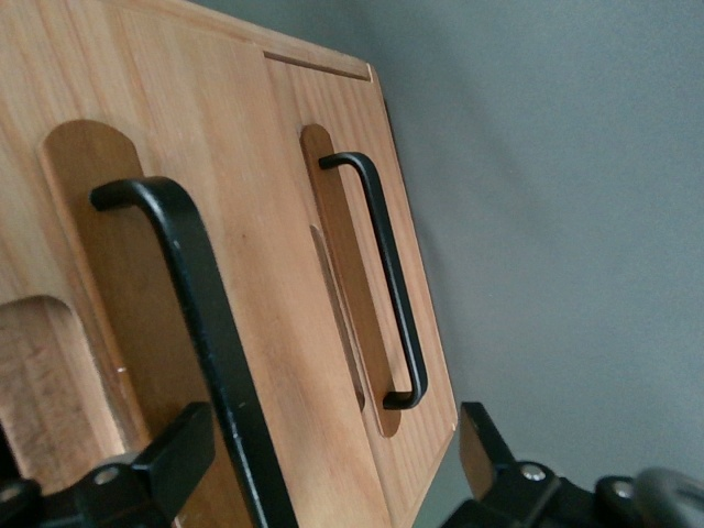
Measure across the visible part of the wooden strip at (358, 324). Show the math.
Real size: about 20.0 cm
Edge pixels: (308, 125), (387, 435)
Apparent size = sqrt((387 - 308)^2 + (435 - 125)^2) = 320 px
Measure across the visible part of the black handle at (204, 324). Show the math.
Real size: about 9.9 cm
Edge pixels: (130, 179), (284, 482)
Apparent size = sqrt((284 - 130)^2 + (482 - 179)^2) = 340 px
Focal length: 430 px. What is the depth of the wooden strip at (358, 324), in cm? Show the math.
Depth = focal length * real size / apparent size = 430 * 20.0 / 320 = 26.9 cm
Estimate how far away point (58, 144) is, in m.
0.117
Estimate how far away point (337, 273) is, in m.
0.249
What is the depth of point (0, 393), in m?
0.107
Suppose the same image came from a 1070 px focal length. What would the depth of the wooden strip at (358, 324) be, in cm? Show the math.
Depth = focal length * real size / apparent size = 1070 * 20.0 / 320 = 66.9 cm
